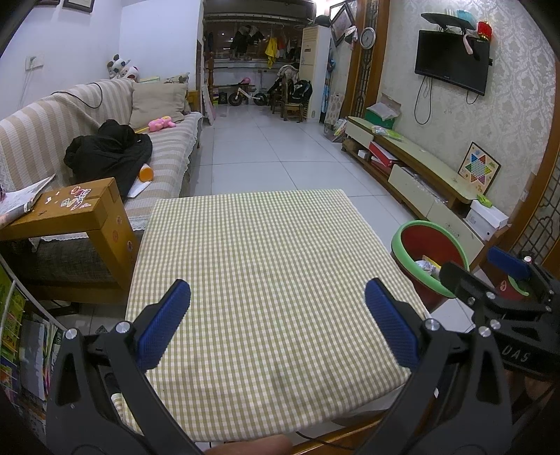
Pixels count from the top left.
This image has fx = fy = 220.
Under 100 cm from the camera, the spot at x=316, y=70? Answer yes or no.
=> no
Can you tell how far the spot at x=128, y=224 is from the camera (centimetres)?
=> 40 cm
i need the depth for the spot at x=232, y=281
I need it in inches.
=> 14 in
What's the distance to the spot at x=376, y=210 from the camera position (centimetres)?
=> 141 cm
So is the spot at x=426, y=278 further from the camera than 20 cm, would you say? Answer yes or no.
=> yes
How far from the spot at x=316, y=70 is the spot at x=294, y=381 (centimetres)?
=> 353 cm
